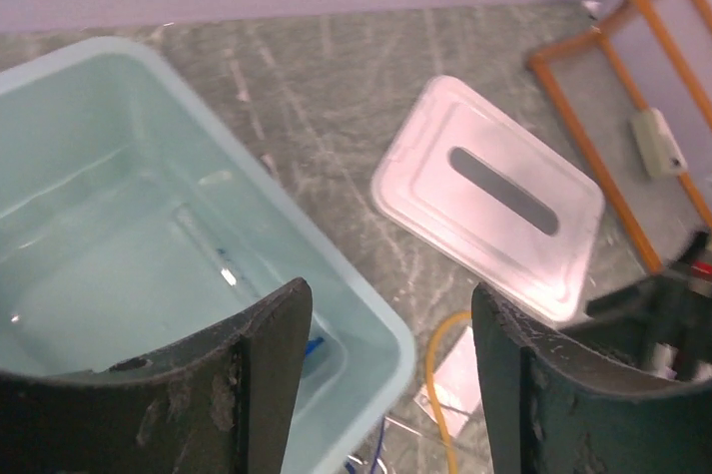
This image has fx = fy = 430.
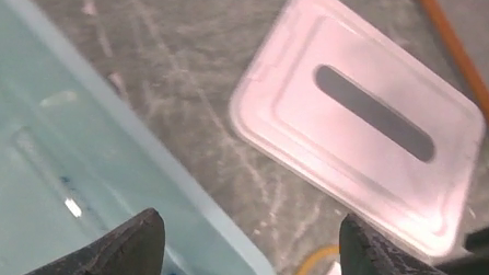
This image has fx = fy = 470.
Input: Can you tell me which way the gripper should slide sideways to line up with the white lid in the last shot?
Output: Right
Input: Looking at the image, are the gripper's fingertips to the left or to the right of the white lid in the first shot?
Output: Left
